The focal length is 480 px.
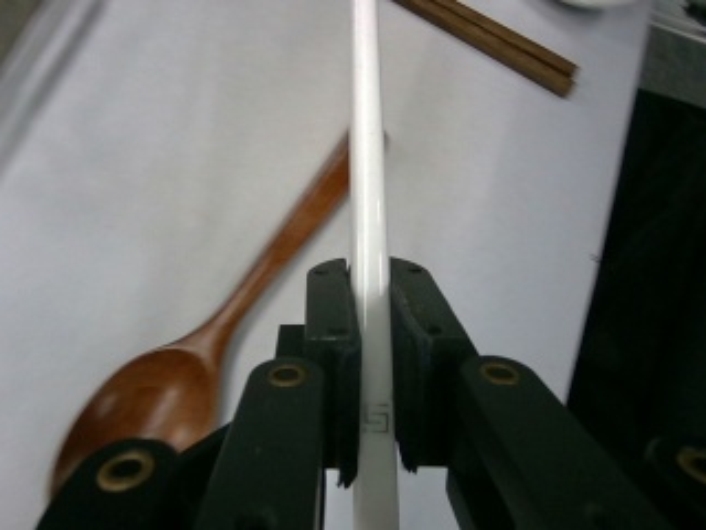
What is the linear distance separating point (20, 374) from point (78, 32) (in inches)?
5.82

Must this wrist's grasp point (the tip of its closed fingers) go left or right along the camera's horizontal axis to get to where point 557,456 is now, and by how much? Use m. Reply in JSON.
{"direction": "right", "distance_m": 0.020}

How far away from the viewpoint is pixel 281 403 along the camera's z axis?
65mm

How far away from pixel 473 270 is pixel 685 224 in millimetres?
148

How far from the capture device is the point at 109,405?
0.153 metres

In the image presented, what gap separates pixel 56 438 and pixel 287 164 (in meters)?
0.135

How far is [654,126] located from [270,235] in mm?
246

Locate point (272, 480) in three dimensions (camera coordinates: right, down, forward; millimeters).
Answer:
(-9, 23, 51)

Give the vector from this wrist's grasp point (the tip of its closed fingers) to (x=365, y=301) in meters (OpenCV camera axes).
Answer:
(0.000, 0.000, -0.017)

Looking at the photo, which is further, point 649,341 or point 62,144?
point 649,341

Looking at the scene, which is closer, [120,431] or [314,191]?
[120,431]

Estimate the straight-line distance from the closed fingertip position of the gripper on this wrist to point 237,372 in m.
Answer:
0.084

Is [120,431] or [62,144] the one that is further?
[62,144]

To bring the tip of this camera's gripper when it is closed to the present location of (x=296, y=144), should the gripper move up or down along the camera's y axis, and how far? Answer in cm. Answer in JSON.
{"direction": "up", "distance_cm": 5.9}

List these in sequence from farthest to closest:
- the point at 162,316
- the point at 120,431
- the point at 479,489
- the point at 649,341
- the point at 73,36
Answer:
the point at 649,341
the point at 73,36
the point at 162,316
the point at 120,431
the point at 479,489

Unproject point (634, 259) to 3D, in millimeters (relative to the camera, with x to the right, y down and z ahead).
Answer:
(147, -3, 259)

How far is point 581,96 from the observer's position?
231mm

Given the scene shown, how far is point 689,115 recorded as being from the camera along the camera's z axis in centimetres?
30.2

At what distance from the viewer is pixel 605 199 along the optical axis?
21.8 cm

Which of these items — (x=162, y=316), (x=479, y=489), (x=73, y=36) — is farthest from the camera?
(x=73, y=36)

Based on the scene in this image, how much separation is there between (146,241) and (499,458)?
16.4 cm

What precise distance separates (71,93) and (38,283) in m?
0.083

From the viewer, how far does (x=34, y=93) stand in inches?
7.62

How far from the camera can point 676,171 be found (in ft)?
0.920

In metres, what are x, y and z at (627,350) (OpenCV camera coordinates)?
(0.141, 0.044, 0.254)

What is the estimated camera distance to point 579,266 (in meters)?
0.207

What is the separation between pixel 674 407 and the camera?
0.233 meters
